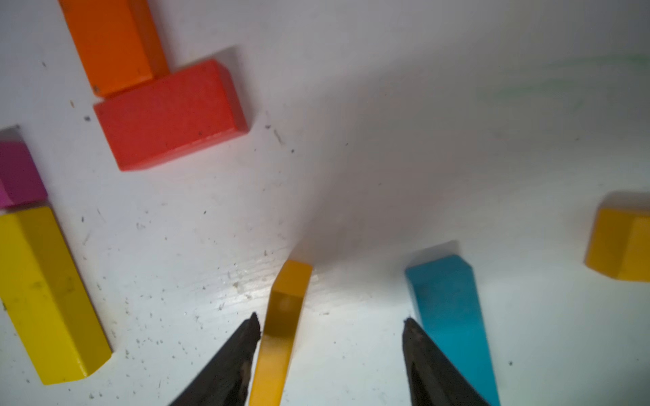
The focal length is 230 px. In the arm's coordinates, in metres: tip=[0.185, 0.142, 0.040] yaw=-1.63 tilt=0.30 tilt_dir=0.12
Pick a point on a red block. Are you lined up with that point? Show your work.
Red block: at (168, 116)
Spot straight below the gripper: (328, 286)
Error right in the picture ~ -0.071 m
Error up in the picture ~ 0.084 m
Picture right, in the arm's axes = (cos(yaw), sin(yaw)) = (cos(-1.63), sin(-1.63)) = (-0.059, -0.998)
Picture up, in the arm's axes = (-sin(yaw), cos(yaw)) = (0.998, -0.059)
Move = error right * picture right + error up * picture up = -0.071 * (-0.059, -0.998) + 0.084 * (0.998, -0.059) = (0.088, 0.066) m
Goal = tip + move = (0.185, 0.142) + (0.088, 0.066) = (0.273, 0.208) m
Length of the move = sqrt(0.088**2 + 0.066**2) = 0.110 m
Lined up (within 0.02 m)? 0.110 >= 0.02, so no
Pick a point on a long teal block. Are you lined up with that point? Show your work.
Long teal block: at (450, 309)
Spot straight below the gripper: (328, 286)
Error right in the picture ~ 0.060 m
Error up in the picture ~ 0.000 m
Picture right, in the arm's axes = (cos(yaw), sin(yaw)) = (cos(-1.63), sin(-1.63)) = (-0.059, -0.998)
Picture up, in the arm's axes = (-sin(yaw), cos(yaw)) = (0.998, -0.059)
Move = error right * picture right + error up * picture up = 0.060 * (-0.059, -0.998) + 0.000 * (0.998, -0.059) = (-0.004, -0.060) m
Goal = tip + move = (0.185, 0.142) + (-0.004, -0.060) = (0.181, 0.082) m
Length of the move = sqrt((-0.004)**2 + (-0.060)**2) = 0.060 m
Lined up (within 0.02 m)? 0.060 >= 0.02, so no
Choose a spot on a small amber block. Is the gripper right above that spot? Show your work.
Small amber block: at (283, 316)
Spot straight below the gripper: (328, 286)
Error right in the picture ~ -0.018 m
Error up in the picture ~ 0.004 m
Picture right, in the arm's axes = (cos(yaw), sin(yaw)) = (cos(-1.63), sin(-1.63)) = (-0.059, -0.998)
Picture up, in the arm's axes = (-sin(yaw), cos(yaw)) = (0.998, -0.059)
Move = error right * picture right + error up * picture up = -0.018 * (-0.059, -0.998) + 0.004 * (0.998, -0.059) = (0.005, 0.018) m
Goal = tip + move = (0.185, 0.142) + (0.005, 0.018) = (0.190, 0.160) m
Length of the move = sqrt(0.005**2 + 0.018**2) = 0.019 m
Lined up (within 0.02 m)? 0.019 < 0.02, so yes
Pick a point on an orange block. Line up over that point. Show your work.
Orange block: at (112, 42)
Spot straight below the gripper: (328, 286)
Error right in the picture ~ -0.093 m
Error up in the picture ~ 0.112 m
Picture right, in the arm's axes = (cos(yaw), sin(yaw)) = (cos(-1.63), sin(-1.63)) = (-0.059, -0.998)
Picture up, in the arm's axes = (-sin(yaw), cos(yaw)) = (0.998, -0.059)
Move = error right * picture right + error up * picture up = -0.093 * (-0.059, -0.998) + 0.112 * (0.998, -0.059) = (0.117, 0.086) m
Goal = tip + move = (0.185, 0.142) + (0.117, 0.086) = (0.302, 0.228) m
Length of the move = sqrt(0.117**2 + 0.086**2) = 0.145 m
Already lined up (within 0.02 m)? 0.145 >= 0.02, so no
